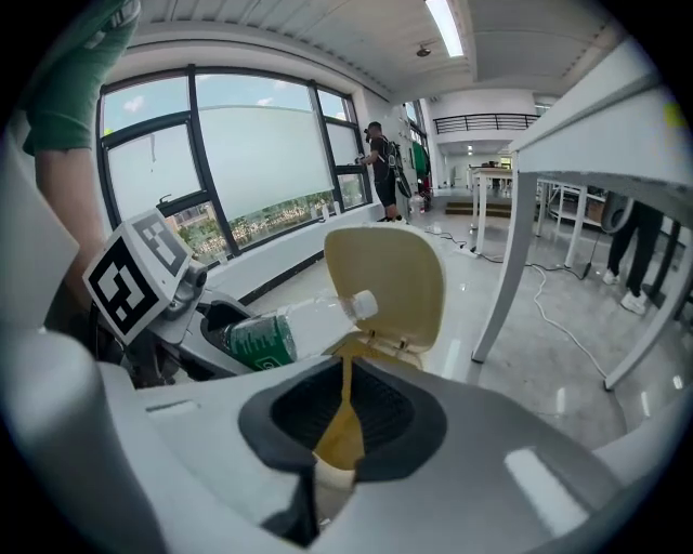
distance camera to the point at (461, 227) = 195.7 cm
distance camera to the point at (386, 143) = 187.6 cm
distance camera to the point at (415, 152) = 283.2 cm
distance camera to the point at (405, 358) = 27.4 cm
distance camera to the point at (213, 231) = 129.2 cm
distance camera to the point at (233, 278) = 127.8 cm
